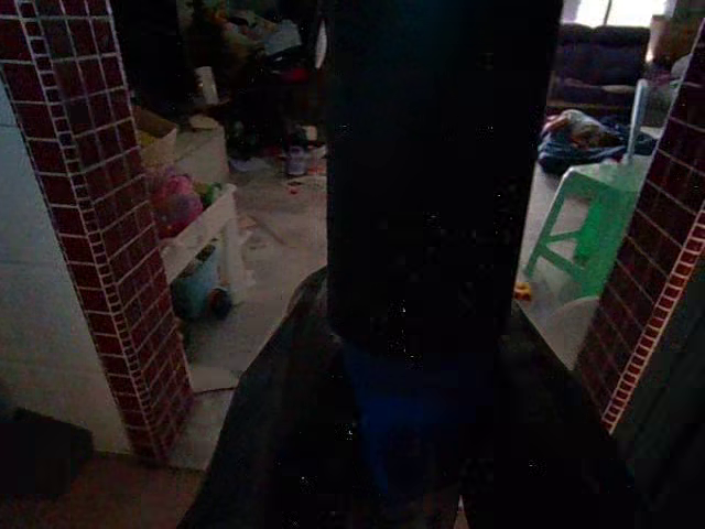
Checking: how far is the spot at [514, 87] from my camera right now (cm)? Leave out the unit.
6.7
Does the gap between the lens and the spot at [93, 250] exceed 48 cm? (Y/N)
Y
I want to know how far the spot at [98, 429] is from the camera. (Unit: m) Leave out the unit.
0.932
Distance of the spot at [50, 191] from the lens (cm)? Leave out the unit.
64.8
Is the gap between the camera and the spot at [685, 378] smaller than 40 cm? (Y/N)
N
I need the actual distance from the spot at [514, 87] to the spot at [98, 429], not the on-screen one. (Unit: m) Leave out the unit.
1.100
